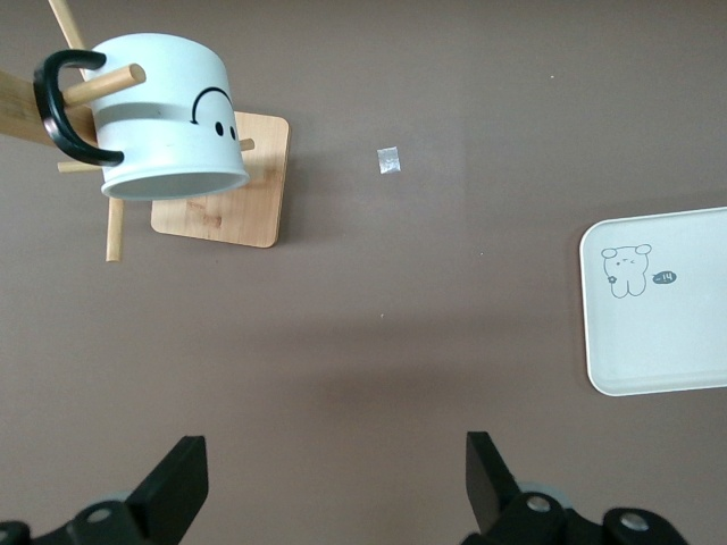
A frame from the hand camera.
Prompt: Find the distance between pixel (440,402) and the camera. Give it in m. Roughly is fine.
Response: 0.57

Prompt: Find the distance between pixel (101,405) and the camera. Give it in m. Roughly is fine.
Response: 0.59

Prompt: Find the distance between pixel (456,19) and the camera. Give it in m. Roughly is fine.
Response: 0.52

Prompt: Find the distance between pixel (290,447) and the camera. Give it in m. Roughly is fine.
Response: 0.58

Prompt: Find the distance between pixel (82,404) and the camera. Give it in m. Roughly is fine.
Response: 0.59

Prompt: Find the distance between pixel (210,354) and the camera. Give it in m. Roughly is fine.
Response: 0.58

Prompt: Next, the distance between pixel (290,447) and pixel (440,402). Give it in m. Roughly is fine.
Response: 0.21

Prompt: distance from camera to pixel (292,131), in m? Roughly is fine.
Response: 0.54

